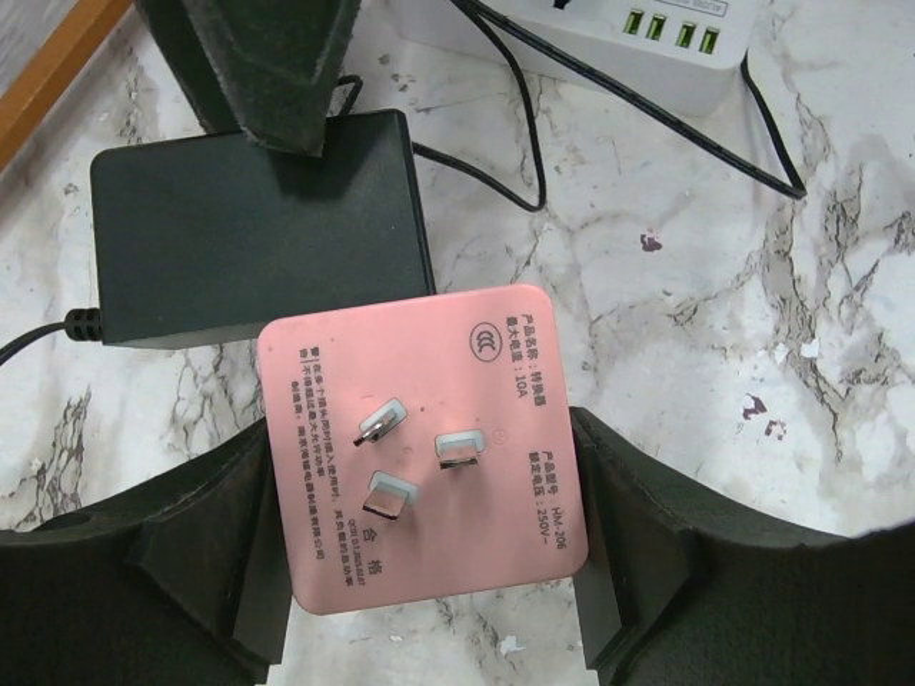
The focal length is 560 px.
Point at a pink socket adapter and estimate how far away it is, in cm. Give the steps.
Pixel: (418, 413)
Endpoints: (276, 470), (570, 426)
Span in pixels = sqrt((570 - 276)^2 + (470 - 426)^2) = 297 px
Actual span ≈ 5.8 cm
Depth = focal length * actual span / span in pixels = 560 * 5.8 / 297 = 10.9 cm
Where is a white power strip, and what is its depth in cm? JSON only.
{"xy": [675, 50], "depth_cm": 22.5}
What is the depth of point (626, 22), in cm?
23.0
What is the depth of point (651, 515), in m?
0.078
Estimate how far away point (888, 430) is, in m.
0.215
